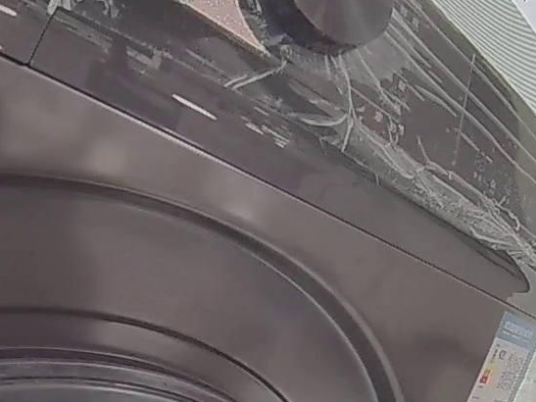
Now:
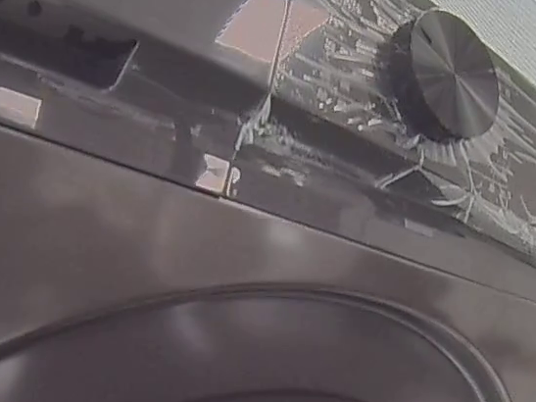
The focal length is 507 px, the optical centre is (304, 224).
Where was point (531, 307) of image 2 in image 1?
[426, 269]
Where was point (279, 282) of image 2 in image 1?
[94, 177]
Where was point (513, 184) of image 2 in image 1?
[409, 121]
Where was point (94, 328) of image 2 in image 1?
out of view
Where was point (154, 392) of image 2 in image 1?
out of view
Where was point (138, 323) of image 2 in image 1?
out of view
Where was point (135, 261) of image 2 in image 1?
out of view
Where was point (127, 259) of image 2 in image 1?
out of view
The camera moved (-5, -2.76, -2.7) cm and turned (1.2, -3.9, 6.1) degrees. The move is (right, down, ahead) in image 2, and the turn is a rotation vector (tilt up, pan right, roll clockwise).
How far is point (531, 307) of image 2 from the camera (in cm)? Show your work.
Match in image 1: (426, 269)
Lens distortion: too large to triangulate
Estimated depth ≈ 28.5 cm
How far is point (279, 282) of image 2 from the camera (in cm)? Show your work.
Match in image 1: (94, 177)
Lens distortion: too large to triangulate
Estimated depth ≈ 19.2 cm
